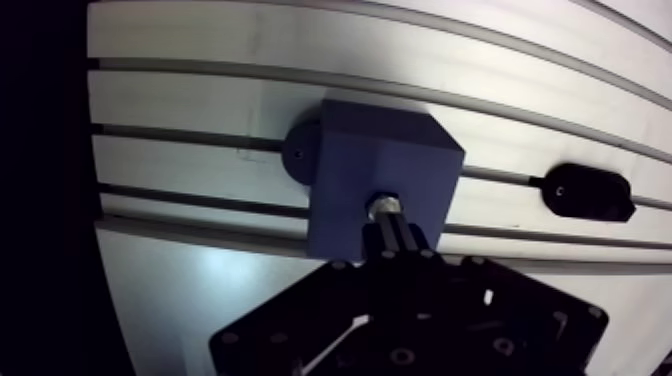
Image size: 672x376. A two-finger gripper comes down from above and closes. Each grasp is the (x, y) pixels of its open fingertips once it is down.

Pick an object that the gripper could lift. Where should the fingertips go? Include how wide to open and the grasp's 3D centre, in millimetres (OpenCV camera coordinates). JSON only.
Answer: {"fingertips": [[585, 223], [599, 155]], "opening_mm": 65, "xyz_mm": [230, -1, 266]}

